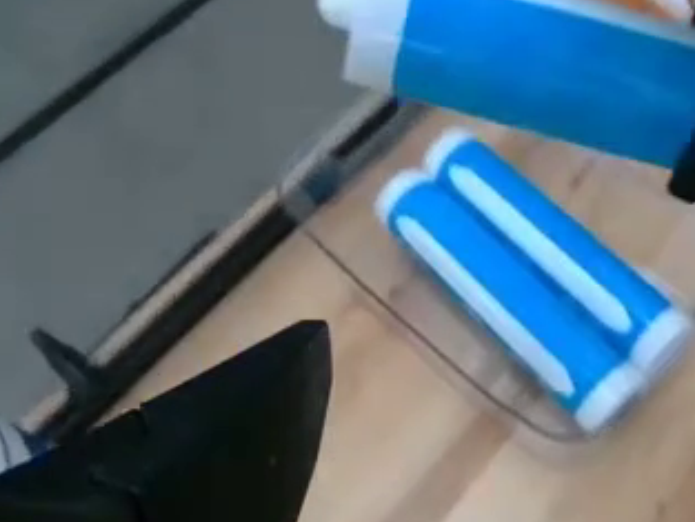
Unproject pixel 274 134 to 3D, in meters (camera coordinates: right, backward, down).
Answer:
(-0.172, -1.829, -0.314)

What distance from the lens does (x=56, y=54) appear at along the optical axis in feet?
7.059

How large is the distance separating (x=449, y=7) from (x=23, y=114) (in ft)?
6.718

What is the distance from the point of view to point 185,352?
1.777 feet

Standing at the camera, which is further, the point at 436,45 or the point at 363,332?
the point at 363,332

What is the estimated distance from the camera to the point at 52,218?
1857 mm

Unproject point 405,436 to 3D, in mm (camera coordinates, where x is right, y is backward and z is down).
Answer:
(39, -469, 113)

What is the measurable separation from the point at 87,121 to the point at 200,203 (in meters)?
0.455

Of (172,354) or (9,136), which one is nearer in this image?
(172,354)

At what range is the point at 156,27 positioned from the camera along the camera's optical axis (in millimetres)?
2124

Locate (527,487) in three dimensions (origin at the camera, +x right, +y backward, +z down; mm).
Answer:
(110, -432, 138)

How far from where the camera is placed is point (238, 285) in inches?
21.99

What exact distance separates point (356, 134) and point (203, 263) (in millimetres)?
155

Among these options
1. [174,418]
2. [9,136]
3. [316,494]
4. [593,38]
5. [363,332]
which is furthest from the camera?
[9,136]

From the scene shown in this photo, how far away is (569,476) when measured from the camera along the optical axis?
1.402 feet

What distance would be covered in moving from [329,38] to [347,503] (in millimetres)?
1671

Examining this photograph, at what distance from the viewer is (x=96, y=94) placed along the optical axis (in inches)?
80.25

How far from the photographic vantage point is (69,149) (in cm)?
195.6

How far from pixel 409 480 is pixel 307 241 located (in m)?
0.199

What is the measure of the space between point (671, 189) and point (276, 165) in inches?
62.41

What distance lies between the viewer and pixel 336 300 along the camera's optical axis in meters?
0.531

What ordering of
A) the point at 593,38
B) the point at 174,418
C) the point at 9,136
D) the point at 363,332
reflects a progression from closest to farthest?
the point at 174,418 → the point at 593,38 → the point at 363,332 → the point at 9,136

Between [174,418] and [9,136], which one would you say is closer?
[174,418]
